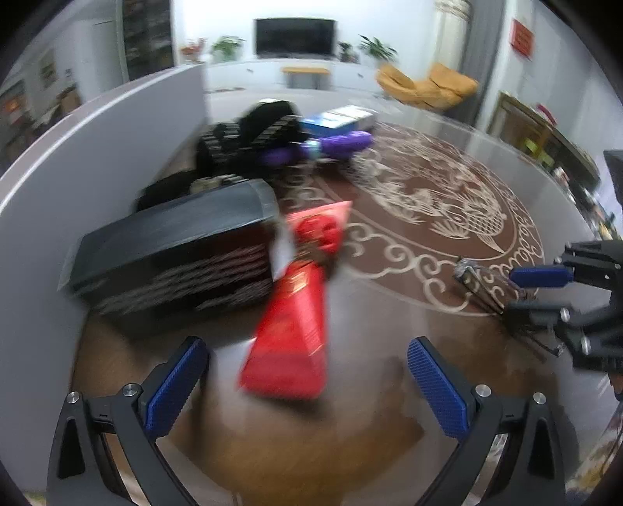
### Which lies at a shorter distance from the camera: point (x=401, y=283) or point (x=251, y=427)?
Point (x=251, y=427)

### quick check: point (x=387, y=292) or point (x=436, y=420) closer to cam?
Point (x=436, y=420)

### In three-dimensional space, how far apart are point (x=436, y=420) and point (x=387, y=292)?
About 8.0 cm

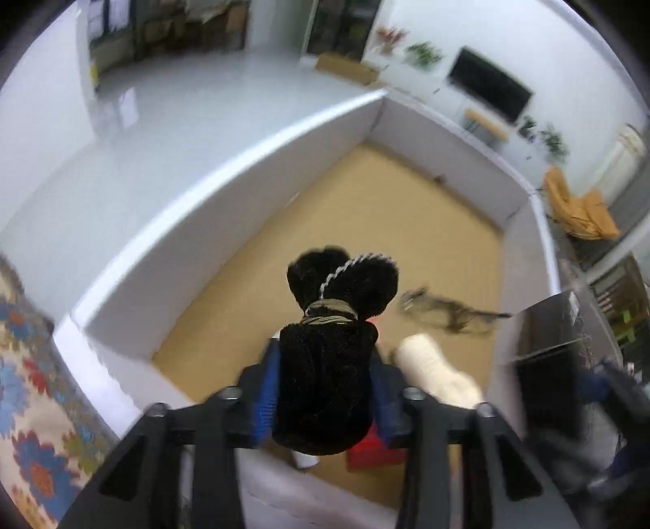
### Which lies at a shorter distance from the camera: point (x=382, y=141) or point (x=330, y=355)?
Point (x=330, y=355)

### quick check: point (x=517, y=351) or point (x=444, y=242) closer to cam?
Point (x=517, y=351)

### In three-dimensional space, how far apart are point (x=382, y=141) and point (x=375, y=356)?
About 40.4 cm

